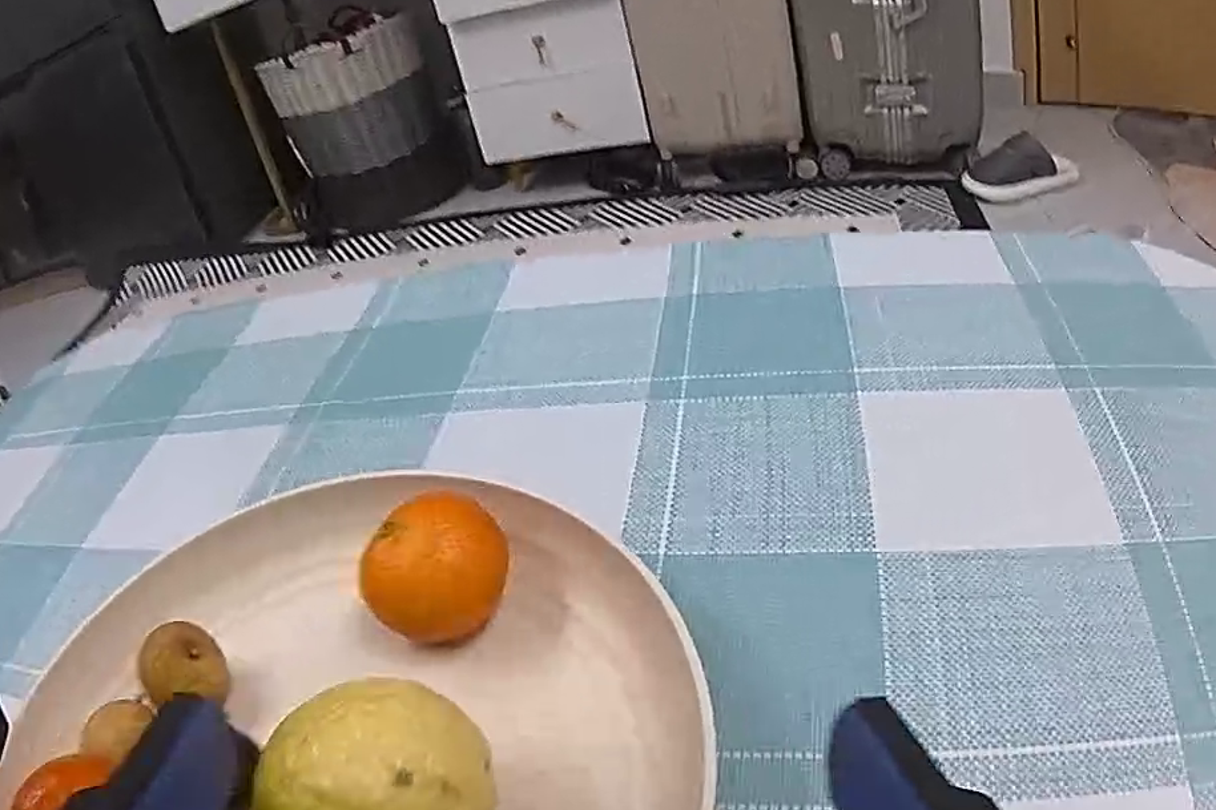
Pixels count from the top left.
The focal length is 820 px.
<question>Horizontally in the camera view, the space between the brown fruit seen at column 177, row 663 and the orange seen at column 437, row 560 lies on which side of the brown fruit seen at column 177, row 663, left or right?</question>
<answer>Right.</answer>
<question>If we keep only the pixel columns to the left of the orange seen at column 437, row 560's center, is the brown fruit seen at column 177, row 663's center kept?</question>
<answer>Yes.</answer>
